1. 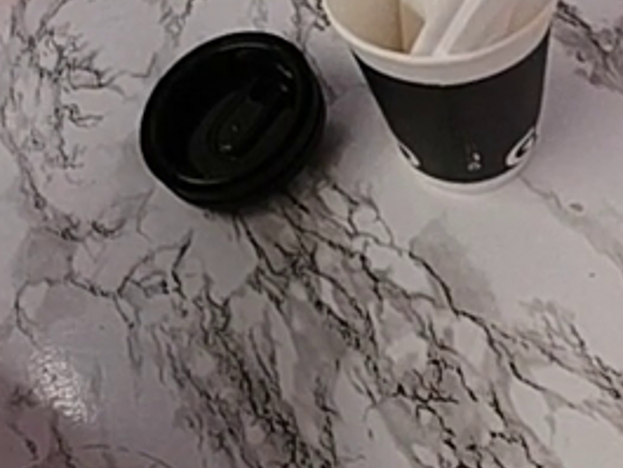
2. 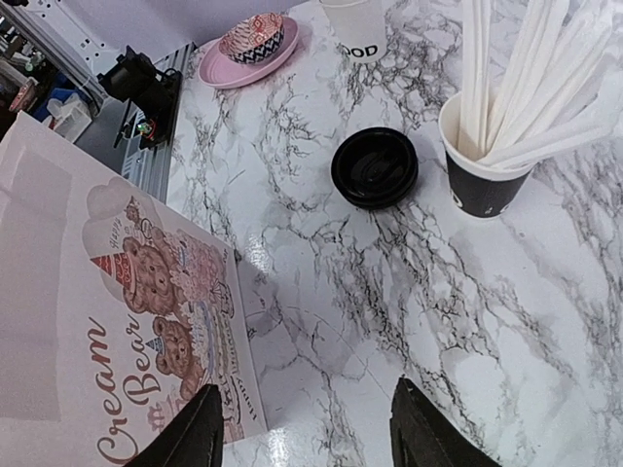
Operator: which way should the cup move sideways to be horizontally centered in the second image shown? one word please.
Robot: Left
